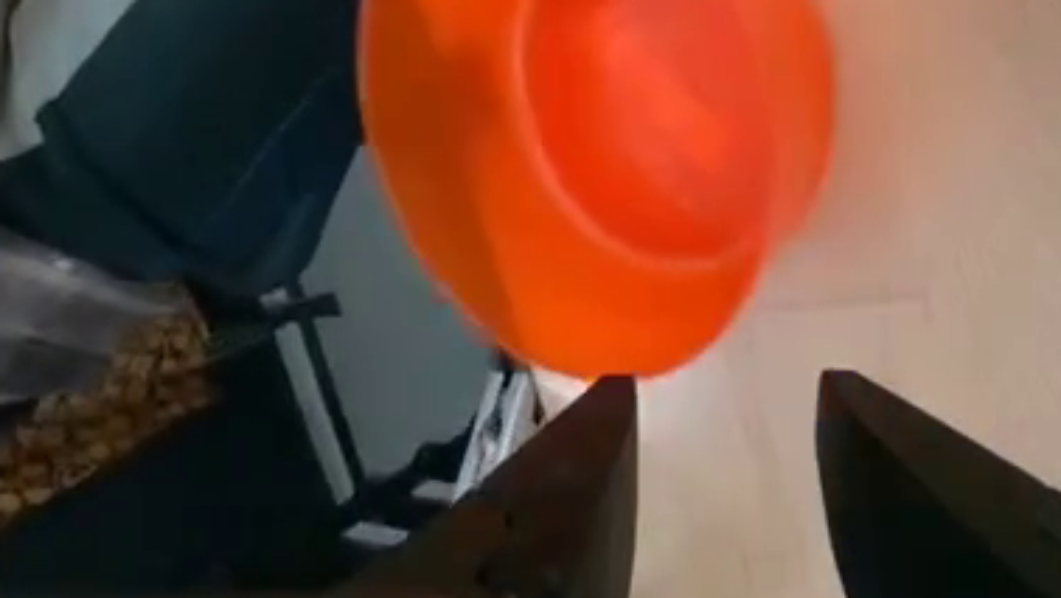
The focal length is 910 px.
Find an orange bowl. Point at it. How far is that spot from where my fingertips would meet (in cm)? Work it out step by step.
Where the fingertips would meet: at (722, 409), depth ≈ 10.9 cm
Orange bowl: at (588, 96), depth ≈ 23.4 cm
Ahead = object depth - fingertip depth = 23.4 - 10.9 = 12.5 cm
Right of the fingertips ≈ -2.2 cm
Down from the fingertips ≈ -5.9 cm
Total distance = √(ahead² + right² + down²) = √(12.5² + (-2.2)² + (-5.9)²) = 14.0 cm
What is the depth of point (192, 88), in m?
0.444
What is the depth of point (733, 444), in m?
0.243
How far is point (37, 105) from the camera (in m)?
0.463
